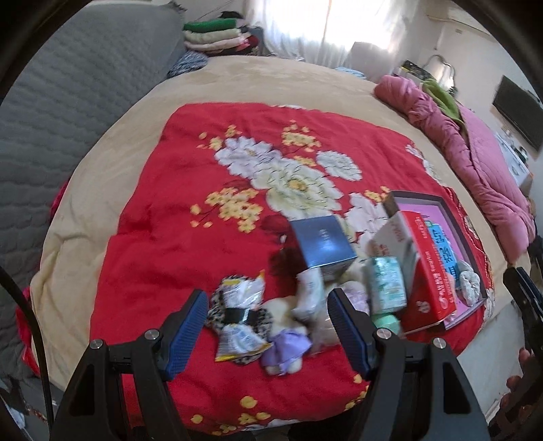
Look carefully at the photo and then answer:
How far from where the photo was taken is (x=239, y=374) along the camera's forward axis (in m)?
0.205

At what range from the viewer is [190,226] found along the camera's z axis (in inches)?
11.98

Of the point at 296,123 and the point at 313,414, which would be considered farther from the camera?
the point at 296,123

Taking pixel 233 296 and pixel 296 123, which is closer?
pixel 233 296

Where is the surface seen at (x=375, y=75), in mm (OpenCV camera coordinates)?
(1462, -2232, 1939)

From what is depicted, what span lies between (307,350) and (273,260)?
0.140 m

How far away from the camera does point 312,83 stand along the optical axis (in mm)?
839

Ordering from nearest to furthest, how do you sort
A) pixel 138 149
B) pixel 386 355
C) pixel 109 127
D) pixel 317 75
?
pixel 386 355, pixel 138 149, pixel 109 127, pixel 317 75

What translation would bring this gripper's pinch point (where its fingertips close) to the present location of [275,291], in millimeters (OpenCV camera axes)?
(8, 39, 148)

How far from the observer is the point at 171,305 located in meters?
0.240

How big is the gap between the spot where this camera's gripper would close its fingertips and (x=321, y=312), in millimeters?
115

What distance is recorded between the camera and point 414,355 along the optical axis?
6.2 centimetres

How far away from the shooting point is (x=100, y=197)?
0.313 meters

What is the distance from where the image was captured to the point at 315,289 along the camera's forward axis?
0.215 metres

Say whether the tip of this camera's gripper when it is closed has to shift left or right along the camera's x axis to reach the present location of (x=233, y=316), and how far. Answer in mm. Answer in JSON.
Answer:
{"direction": "left", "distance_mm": 39}

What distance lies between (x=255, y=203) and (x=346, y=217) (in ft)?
0.536

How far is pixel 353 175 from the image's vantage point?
17.14 inches

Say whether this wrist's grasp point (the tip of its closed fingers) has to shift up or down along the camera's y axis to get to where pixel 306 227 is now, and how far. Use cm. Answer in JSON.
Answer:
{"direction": "up", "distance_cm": 4.8}

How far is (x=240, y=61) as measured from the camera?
3.338ft

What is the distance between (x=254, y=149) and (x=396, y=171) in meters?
0.391

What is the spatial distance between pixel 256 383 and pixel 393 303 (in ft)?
0.657

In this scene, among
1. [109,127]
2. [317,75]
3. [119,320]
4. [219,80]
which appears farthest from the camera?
[317,75]

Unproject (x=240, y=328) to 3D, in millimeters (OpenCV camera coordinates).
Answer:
(-31, 96, 206)

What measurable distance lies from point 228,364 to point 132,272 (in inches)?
7.09

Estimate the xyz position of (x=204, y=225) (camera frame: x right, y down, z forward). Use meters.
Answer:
(-0.100, -0.018, 0.311)

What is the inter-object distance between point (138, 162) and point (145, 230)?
0.198 m

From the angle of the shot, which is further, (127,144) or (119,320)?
(127,144)
